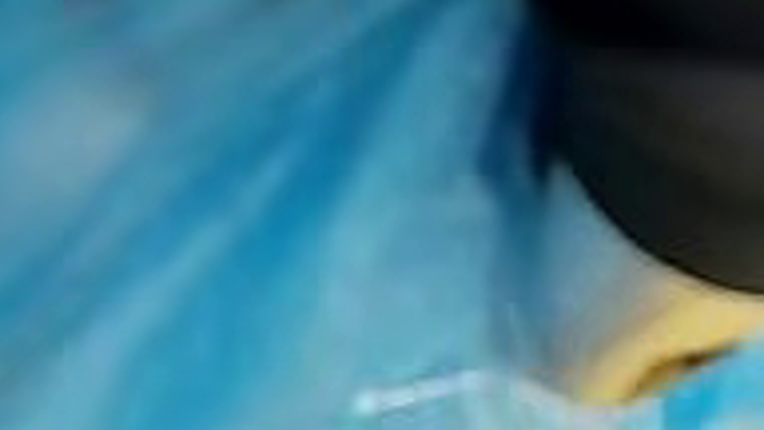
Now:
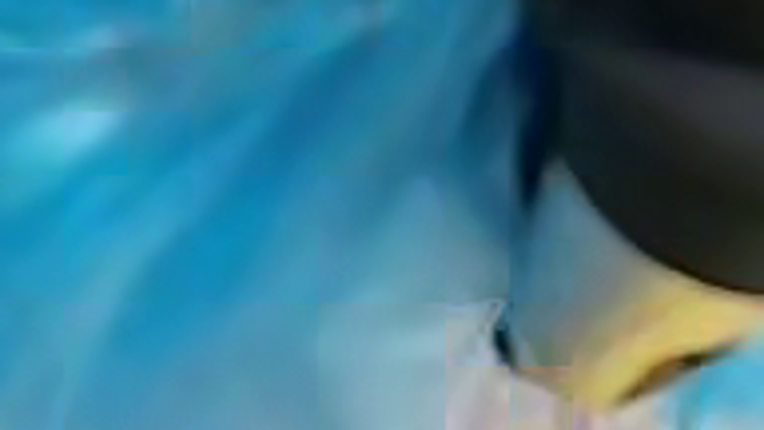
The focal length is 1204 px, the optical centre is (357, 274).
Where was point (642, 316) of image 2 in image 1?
on the gripper
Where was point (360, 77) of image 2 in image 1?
moved
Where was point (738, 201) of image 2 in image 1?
on the gripper
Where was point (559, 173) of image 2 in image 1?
on the gripper
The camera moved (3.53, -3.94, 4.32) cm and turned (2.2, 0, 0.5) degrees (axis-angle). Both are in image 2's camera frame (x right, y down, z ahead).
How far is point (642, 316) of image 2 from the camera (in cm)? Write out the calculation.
Match in image 1: it moves with the camera, so can't triangulate
Depth ≈ 9.1 cm
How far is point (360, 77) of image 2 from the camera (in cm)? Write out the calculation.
Match in image 1: it moved, so can't triangulate
Depth ≈ 9.2 cm
